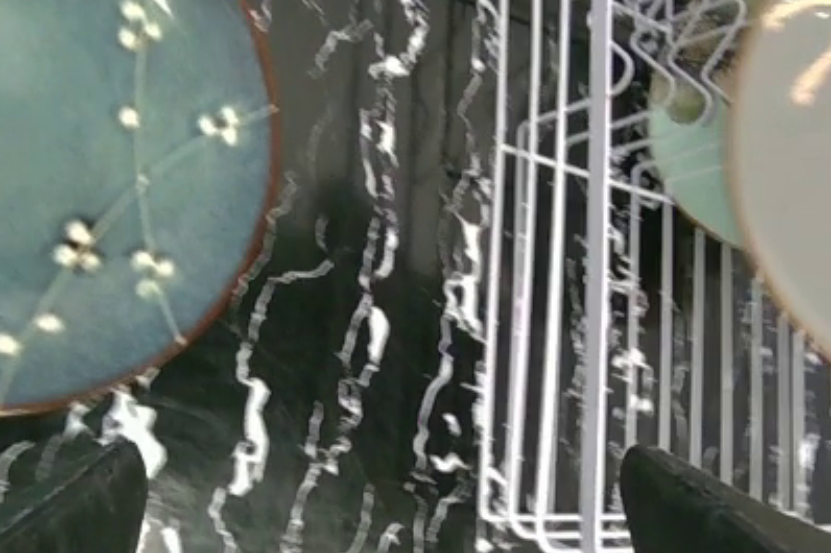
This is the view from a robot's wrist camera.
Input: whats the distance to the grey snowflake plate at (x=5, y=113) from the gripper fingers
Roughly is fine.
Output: 0.22 metres
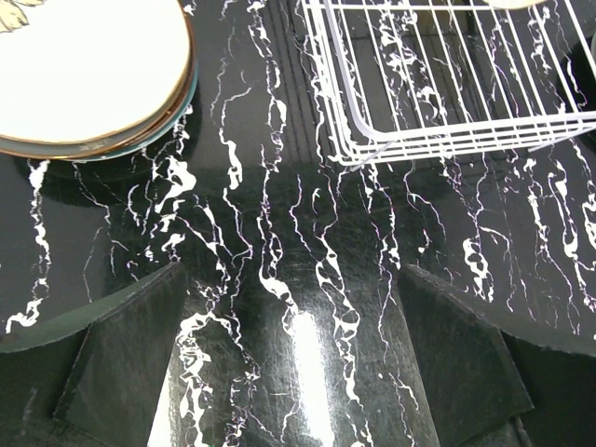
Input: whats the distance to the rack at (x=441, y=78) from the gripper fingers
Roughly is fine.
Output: 0.40 metres
